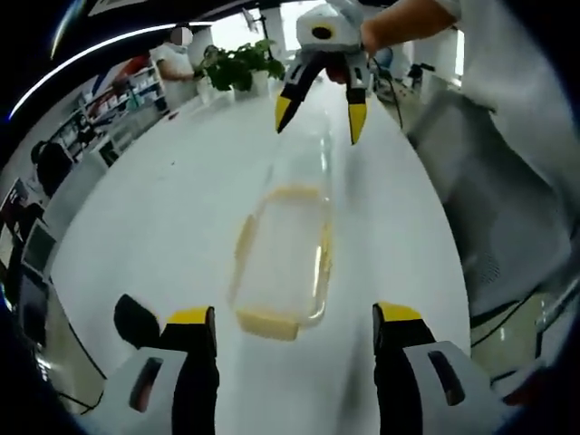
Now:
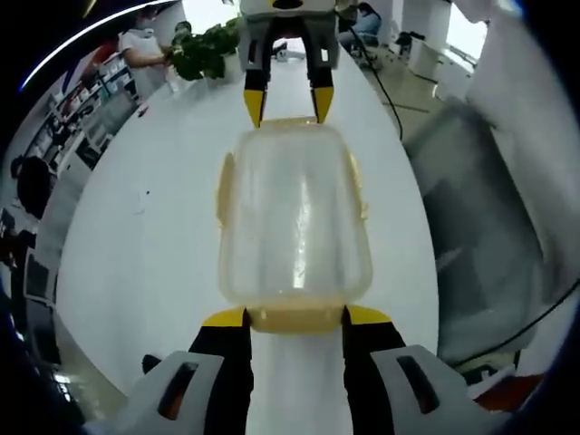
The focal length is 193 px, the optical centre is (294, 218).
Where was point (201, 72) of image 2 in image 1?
[230, 85]
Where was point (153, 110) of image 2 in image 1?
[182, 115]
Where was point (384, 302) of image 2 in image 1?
[400, 245]
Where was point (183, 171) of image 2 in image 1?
[209, 149]
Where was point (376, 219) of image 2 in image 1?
[383, 179]
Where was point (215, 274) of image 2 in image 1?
[224, 216]
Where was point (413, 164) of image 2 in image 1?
[417, 150]
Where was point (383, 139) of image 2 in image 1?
[388, 130]
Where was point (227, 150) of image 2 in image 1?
[251, 135]
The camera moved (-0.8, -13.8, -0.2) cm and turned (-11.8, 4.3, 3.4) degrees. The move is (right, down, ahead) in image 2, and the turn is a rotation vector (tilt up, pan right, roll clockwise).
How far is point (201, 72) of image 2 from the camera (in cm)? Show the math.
Same point in image 1: (230, 85)
Lens distortion: too large to triangulate
Estimated depth ≈ 52.3 cm
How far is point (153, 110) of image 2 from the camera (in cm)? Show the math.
Same point in image 1: (182, 115)
Lens distortion: too large to triangulate
Estimated depth ≈ 60.5 cm
